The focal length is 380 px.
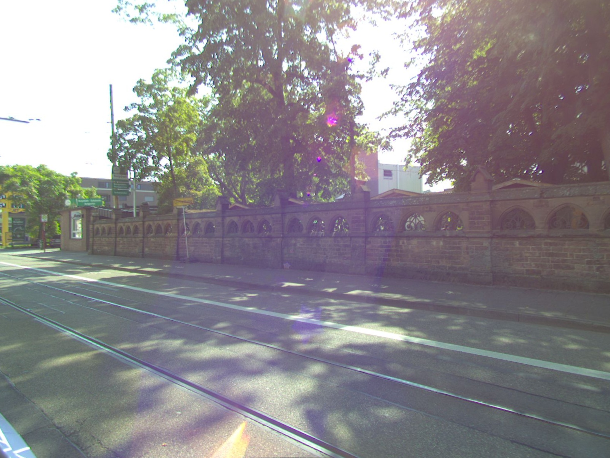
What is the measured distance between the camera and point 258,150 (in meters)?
18.8

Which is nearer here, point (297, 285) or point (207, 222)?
point (297, 285)

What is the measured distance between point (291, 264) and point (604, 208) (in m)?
8.75

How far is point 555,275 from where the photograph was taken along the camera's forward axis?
336 inches

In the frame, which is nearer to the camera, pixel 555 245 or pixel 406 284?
pixel 555 245

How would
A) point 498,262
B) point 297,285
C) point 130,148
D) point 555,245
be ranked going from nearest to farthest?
point 555,245 → point 498,262 → point 297,285 → point 130,148

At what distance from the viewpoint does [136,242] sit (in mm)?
21057

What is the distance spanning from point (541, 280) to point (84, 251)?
30257 millimetres

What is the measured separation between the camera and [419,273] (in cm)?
1048

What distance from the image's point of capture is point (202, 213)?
20663 millimetres

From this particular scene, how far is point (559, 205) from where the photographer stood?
853 centimetres

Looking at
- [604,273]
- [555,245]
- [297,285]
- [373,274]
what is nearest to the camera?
[604,273]

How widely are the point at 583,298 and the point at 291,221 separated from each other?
867 cm

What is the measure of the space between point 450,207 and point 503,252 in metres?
1.66

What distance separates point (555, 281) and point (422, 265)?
302 centimetres

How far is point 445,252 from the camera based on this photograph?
33.1 ft

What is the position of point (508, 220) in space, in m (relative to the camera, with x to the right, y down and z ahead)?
(4.97, -0.22, 9.46)

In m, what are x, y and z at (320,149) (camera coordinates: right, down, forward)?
(0.79, -3.94, 19.44)

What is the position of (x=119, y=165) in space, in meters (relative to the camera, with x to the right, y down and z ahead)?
(-10.39, -3.46, 20.88)

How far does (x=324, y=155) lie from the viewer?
66.3 feet

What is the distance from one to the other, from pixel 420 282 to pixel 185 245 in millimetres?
11666

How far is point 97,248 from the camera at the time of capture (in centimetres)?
2459
